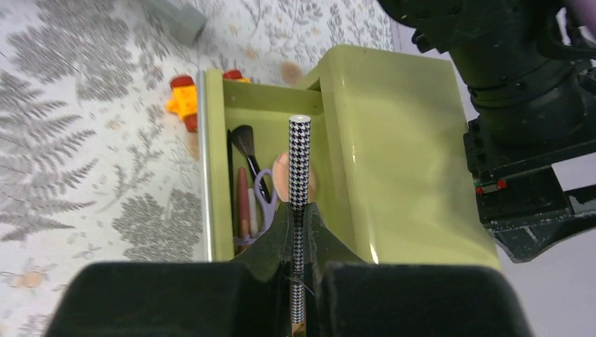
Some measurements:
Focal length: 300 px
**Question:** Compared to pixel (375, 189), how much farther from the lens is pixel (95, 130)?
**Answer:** approx. 2.5 inches

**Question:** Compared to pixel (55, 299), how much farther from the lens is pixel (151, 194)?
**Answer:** approx. 2.3 inches

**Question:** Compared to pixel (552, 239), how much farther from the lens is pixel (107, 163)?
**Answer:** approx. 3.2 inches

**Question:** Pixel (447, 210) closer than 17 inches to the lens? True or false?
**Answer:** true

